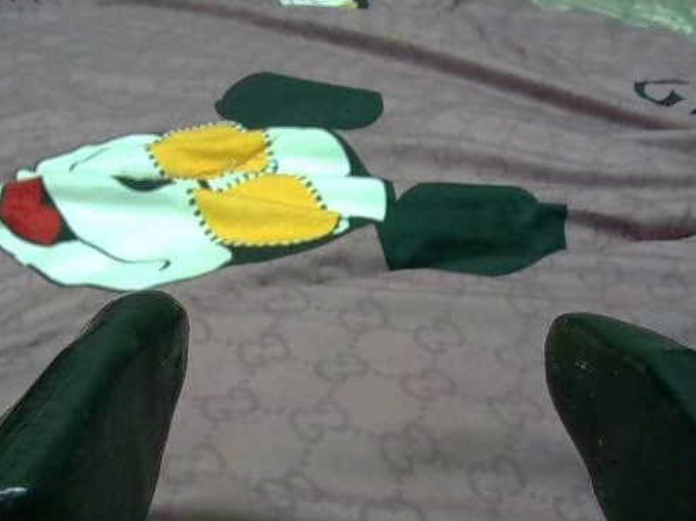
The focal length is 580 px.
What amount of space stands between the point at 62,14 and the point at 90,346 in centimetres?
56.1

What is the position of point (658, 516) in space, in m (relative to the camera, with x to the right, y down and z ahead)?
(0.038, 0.031, 0.069)

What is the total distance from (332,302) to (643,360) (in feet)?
0.429

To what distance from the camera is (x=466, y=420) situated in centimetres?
16.9

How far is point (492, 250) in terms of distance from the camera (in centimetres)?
26.2

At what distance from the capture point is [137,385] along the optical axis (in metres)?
0.075

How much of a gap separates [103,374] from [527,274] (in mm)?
199

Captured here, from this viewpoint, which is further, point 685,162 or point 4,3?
point 4,3

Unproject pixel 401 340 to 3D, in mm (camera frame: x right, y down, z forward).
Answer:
(17, 27, 190)

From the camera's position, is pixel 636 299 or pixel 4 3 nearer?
pixel 636 299

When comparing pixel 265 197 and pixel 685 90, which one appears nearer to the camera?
pixel 265 197

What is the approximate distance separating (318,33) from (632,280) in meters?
0.376

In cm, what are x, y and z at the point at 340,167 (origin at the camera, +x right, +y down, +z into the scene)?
(-0.4, -5.1, 32.2)

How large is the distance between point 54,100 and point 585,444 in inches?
15.55

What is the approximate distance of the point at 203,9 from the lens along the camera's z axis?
0.555 m

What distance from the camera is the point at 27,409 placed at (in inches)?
2.46

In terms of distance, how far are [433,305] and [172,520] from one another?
4.42 inches

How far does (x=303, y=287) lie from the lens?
0.208 metres

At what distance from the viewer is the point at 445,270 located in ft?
0.797

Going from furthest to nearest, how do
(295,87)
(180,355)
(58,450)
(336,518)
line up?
(295,87) → (336,518) → (180,355) → (58,450)

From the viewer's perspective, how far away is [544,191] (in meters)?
0.309

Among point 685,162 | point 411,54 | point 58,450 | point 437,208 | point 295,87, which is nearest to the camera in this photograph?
point 58,450

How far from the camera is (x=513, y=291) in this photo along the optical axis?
223mm
